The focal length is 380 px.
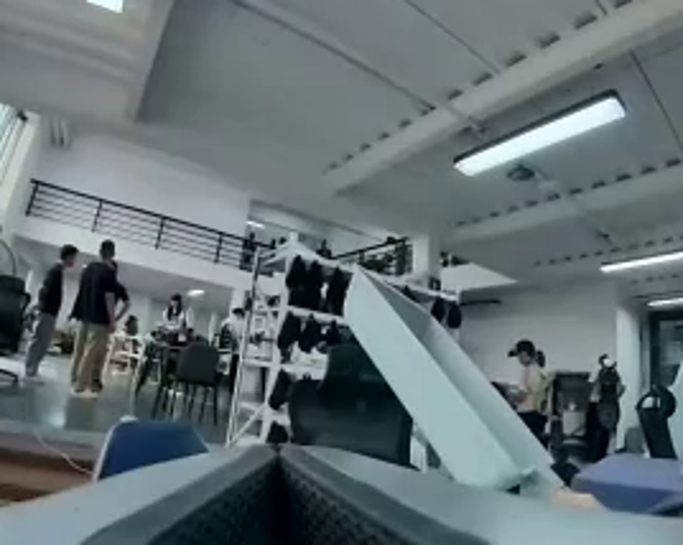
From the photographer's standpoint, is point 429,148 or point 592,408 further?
point 592,408

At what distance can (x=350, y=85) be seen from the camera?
260.1 cm

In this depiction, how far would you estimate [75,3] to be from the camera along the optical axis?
1.757 m

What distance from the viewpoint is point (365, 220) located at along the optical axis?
4.209 metres

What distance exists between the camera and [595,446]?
4891mm

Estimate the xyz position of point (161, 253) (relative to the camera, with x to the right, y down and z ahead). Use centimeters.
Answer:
(-227.8, -23.2, 454.1)

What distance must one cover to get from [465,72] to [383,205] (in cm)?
204.5

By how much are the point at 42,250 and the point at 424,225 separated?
4878 mm

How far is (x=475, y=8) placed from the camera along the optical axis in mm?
1876

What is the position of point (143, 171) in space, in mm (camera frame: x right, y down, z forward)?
(-2546, -1317, 4467)

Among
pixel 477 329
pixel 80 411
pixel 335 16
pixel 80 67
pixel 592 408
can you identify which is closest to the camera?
pixel 335 16

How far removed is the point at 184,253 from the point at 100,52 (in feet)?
9.347

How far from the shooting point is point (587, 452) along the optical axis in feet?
16.329

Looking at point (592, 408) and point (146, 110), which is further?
point (592, 408)

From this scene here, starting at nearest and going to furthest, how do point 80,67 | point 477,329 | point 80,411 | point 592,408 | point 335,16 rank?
point 335,16, point 80,67, point 80,411, point 592,408, point 477,329

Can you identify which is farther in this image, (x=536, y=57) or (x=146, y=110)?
(x=146, y=110)

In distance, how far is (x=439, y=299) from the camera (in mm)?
3821

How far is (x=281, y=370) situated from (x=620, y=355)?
523.7 cm

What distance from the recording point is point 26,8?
1.717 metres

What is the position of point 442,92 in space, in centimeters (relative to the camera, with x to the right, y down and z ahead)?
(75.1, -127.4, 261.3)

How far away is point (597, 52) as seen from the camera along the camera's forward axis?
1.814 meters

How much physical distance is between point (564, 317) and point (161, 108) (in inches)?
235.94

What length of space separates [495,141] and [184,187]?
12.628ft
